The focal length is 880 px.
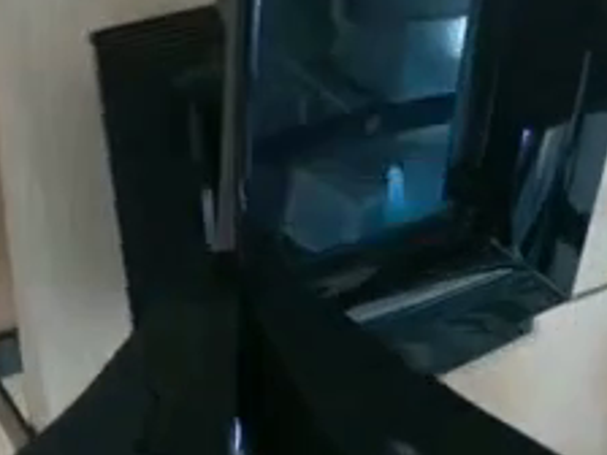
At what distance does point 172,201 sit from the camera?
0.449 feet

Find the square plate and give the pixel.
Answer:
(443, 88)

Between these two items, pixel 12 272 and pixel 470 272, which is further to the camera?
pixel 12 272

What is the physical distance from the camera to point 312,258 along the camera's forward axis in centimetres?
13.7

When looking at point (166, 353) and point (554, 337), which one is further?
point (554, 337)

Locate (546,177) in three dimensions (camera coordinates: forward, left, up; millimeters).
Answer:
(149, -37, 8)

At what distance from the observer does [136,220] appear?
138 mm

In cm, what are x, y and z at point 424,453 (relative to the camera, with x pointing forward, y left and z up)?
(6.6, -0.8, -1.6)

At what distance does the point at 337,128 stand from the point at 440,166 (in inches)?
0.91

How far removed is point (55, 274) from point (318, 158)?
10.1 centimetres

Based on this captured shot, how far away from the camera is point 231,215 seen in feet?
0.401

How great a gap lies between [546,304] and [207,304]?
0.270 ft

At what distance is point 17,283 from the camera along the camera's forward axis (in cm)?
20.2

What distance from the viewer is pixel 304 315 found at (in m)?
0.089

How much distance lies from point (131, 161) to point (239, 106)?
3.0 cm

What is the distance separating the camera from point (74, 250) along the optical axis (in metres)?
0.207

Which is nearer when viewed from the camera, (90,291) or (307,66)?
(307,66)

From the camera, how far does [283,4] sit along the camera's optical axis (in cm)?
11.2
